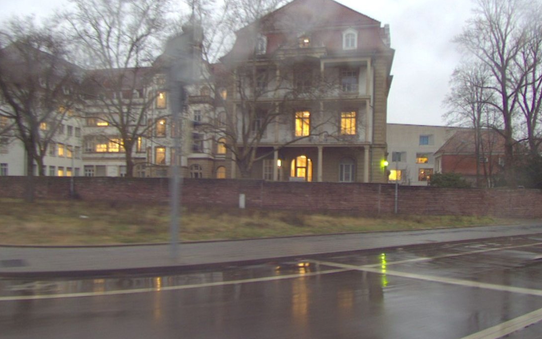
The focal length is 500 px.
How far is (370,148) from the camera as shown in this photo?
4891 centimetres

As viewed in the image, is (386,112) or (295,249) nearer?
(295,249)

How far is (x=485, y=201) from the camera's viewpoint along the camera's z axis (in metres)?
39.8

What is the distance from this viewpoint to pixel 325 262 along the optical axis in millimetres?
12007

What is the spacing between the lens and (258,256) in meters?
11.9

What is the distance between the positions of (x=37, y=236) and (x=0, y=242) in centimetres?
124

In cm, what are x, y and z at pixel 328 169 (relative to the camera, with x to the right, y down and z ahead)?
(584, 6, 5234)

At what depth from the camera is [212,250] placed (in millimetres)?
12303

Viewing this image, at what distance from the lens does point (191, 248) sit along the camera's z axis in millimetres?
12435

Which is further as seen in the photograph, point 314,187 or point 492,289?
point 314,187

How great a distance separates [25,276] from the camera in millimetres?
8797

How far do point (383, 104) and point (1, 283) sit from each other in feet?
154

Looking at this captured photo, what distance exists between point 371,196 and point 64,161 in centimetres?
5601

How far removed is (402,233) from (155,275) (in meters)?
12.7

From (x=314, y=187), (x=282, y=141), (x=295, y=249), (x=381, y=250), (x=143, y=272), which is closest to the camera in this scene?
(x=143, y=272)

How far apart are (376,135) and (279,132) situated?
995 cm

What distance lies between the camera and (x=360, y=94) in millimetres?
49102

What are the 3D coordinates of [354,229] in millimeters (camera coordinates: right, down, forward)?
(3168, 2242, 19323)

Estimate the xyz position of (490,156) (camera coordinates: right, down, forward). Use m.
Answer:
(32.48, -1.82, 77.33)

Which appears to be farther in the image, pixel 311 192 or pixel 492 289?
pixel 311 192

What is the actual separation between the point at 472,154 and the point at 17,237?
75.4 m

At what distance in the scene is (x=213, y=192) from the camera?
4132 cm

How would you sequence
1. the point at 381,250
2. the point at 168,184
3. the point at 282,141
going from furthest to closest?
1. the point at 282,141
2. the point at 168,184
3. the point at 381,250
